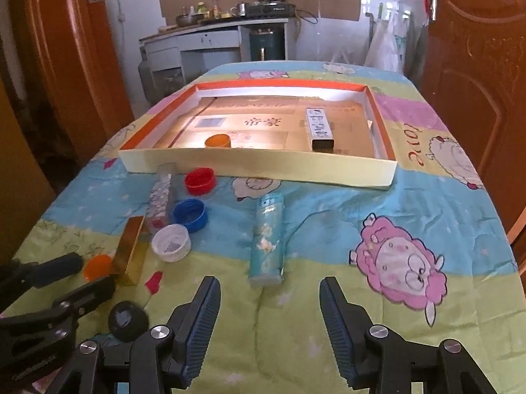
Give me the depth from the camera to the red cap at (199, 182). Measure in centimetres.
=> It's about 24.3 centimetres away.
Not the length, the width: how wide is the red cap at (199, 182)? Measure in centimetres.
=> roughly 3.0 centimetres
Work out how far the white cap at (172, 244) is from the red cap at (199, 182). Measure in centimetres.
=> They're about 7.9 centimetres apart.
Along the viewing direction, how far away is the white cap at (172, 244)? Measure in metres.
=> Looks like 0.186 metres.
